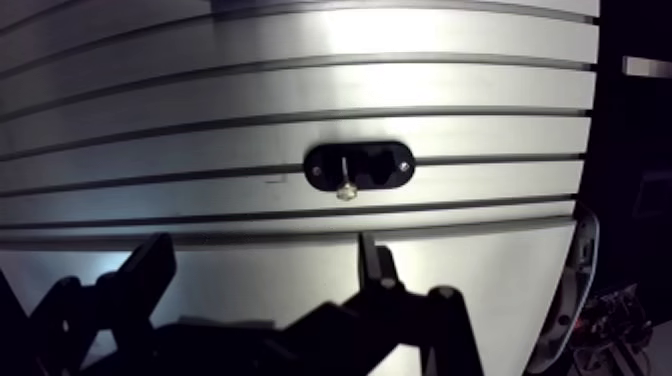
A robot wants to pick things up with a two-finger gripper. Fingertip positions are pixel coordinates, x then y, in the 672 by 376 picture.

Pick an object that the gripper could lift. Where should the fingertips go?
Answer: [[348, 140], [361, 205]]

